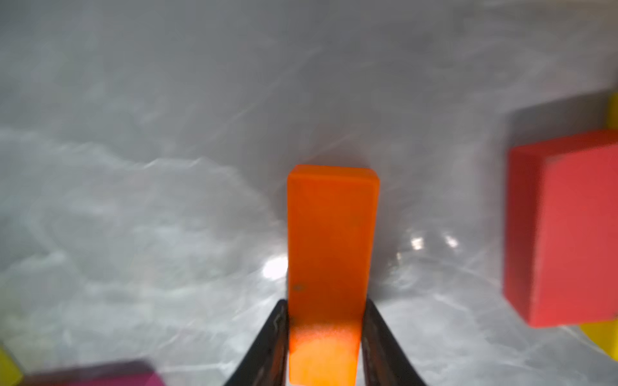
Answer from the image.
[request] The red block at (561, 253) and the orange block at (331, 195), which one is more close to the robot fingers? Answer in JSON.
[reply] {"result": "orange block"}
